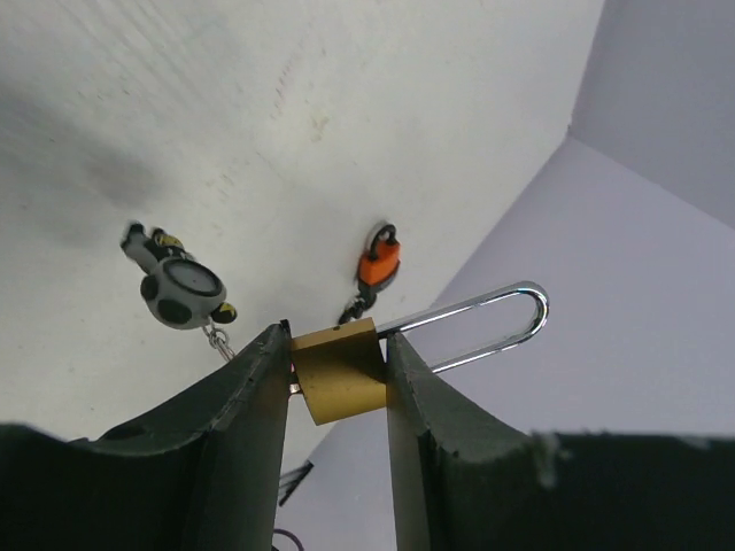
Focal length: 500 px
Estimate how far from the lens pixel 722,62 is. Report lengths in centimeters.
=> 55.5 centimetres
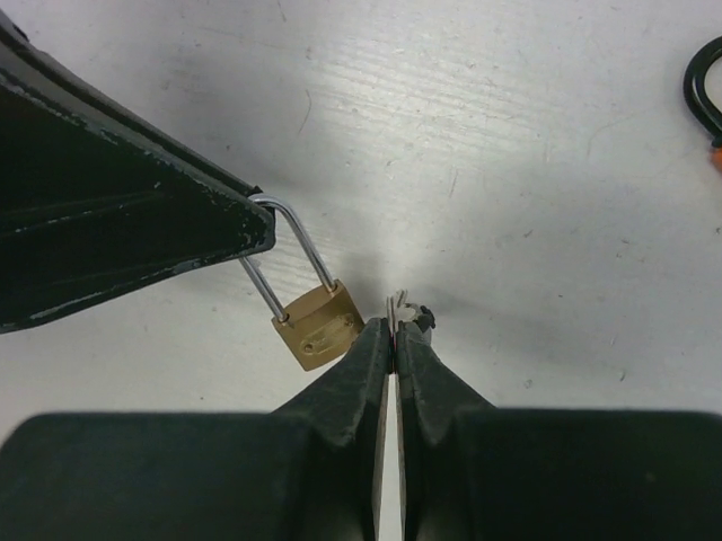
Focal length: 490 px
Estimate how far from the lens pixel 645,397 is. Report lengths in centimeters.
=> 19.4 centimetres
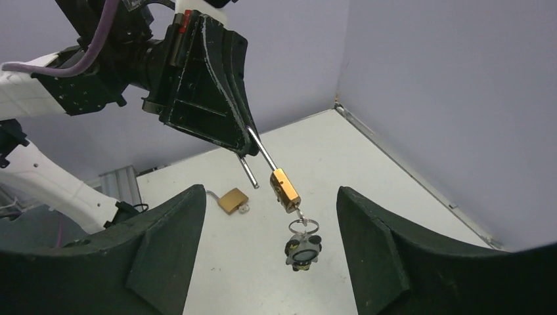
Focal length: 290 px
Estimate how far from the lens pixel 556,157 is. Report lengths in centimeters.
=> 52.0 centimetres
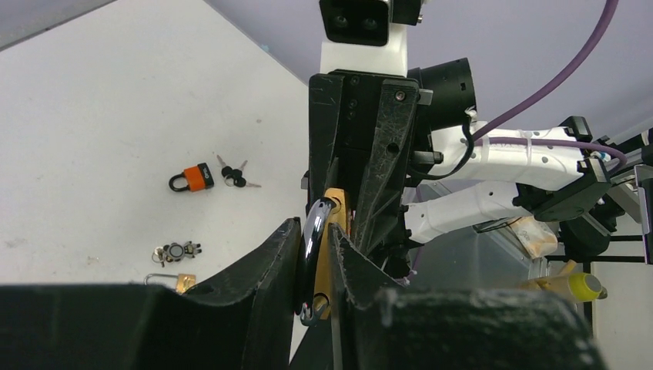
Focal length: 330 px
Estimate how far from the lens pixel 248,179 is. Report lengths in centimeters.
=> 66.4 centimetres
